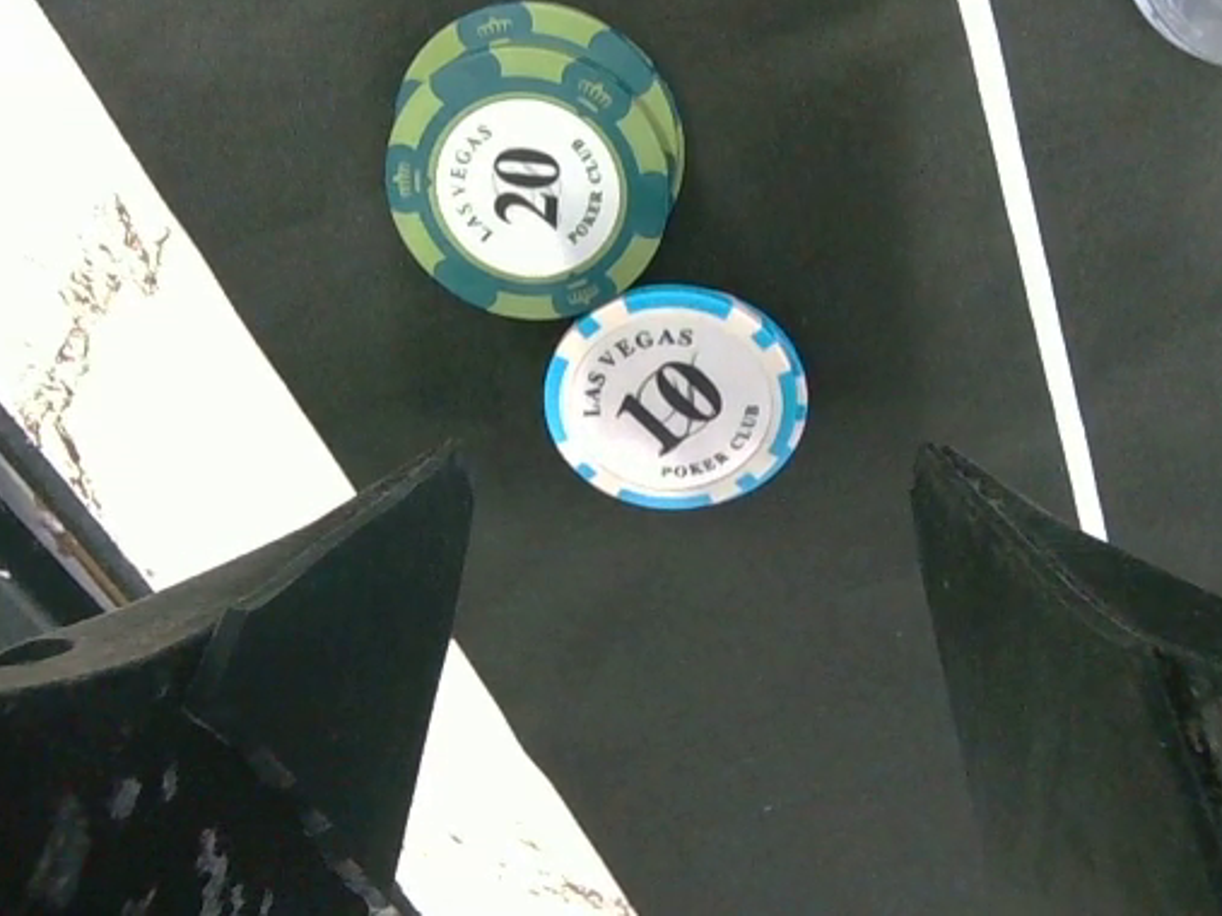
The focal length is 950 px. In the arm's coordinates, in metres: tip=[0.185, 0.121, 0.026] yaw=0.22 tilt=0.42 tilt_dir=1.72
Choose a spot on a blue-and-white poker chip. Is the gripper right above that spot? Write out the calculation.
Blue-and-white poker chip: at (678, 396)
Going straight down, the gripper lands at: (689, 442)
Gap right in the picture ≈ -0.001 m
Gap up in the picture ≈ 0.008 m
Picture right, in the arm's axes = (cos(yaw), sin(yaw)) = (cos(0.22), sin(0.22)) = (0.976, 0.218)
Picture up, in the arm's axes = (-sin(yaw), cos(yaw)) = (-0.218, 0.976)
Move = gap right × picture right + gap up × picture up = -0.001 × (0.976, 0.218) + 0.008 × (-0.218, 0.976) = (-0.003, 0.008) m
Target = tip + move = (0.185, 0.121) + (-0.003, 0.008) = (0.182, 0.129) m
Distance to move = √((-0.003)² + 0.008²) = 0.009 m
Lined up (within 0.02 m)? 0.009 < 0.02, so yes
